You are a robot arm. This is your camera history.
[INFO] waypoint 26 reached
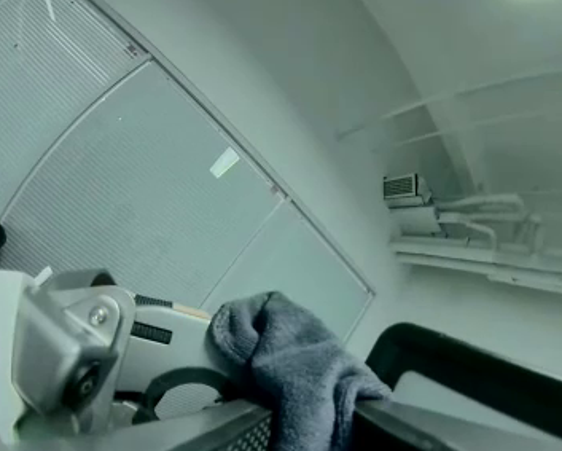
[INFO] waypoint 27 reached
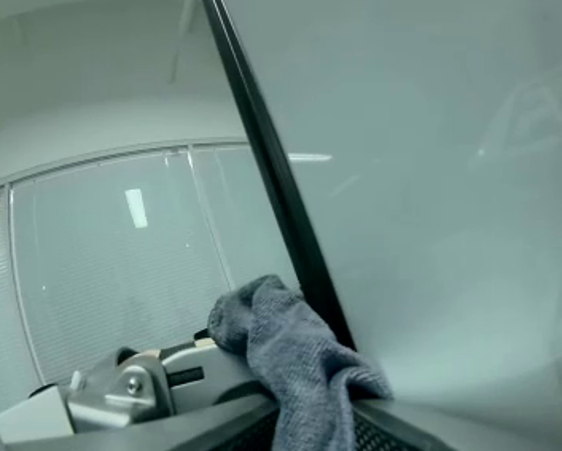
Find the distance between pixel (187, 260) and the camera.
Approximately 1.28 m.

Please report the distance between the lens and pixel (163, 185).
Approximately 1.38 m.

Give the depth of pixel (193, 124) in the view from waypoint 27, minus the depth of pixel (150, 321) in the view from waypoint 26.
1.51 m.

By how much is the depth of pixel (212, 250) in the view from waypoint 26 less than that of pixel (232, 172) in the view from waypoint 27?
0.31 m.

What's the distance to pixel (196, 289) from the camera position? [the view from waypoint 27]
Approximately 1.24 m.

